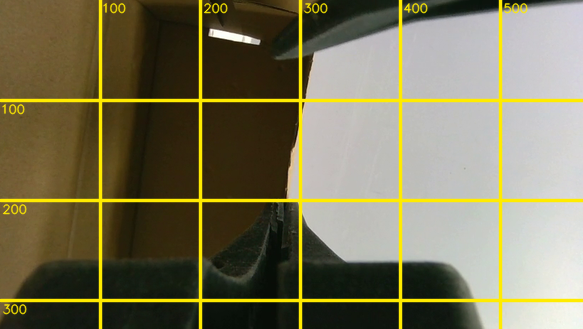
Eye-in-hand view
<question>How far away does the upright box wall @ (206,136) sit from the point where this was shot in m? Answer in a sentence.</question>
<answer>In camera coordinates, the upright box wall @ (206,136) has a depth of 0.192 m.</answer>
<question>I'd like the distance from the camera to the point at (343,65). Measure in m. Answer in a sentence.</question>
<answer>Seen from the camera, the point at (343,65) lies at a depth of 0.618 m.</answer>
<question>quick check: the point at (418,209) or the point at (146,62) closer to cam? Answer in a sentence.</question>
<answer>When the point at (418,209) and the point at (146,62) are compared by distance to the camera, the closer is the point at (146,62).</answer>
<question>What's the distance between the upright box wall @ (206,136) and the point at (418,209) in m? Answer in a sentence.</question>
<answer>The segment joining the upright box wall @ (206,136) and the point at (418,209) has a length of 0.578 m.</answer>
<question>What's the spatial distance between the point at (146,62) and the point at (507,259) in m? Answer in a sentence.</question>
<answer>A straight line from the point at (146,62) to the point at (507,259) would be 0.785 m long.</answer>
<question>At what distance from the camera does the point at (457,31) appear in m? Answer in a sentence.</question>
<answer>The z-distance from the camera to the point at (457,31) is 0.594 m.</answer>
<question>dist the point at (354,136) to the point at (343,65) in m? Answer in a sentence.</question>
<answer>As the crow flies, the point at (354,136) to the point at (343,65) is 0.143 m.</answer>
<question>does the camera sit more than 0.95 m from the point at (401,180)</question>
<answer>No</answer>
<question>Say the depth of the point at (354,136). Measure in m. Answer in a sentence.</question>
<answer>Seen from the camera, the point at (354,136) lies at a depth of 0.640 m.</answer>
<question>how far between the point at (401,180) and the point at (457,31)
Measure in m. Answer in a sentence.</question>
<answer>The point at (457,31) lies at a distance from the point at (401,180) of about 0.313 m.</answer>
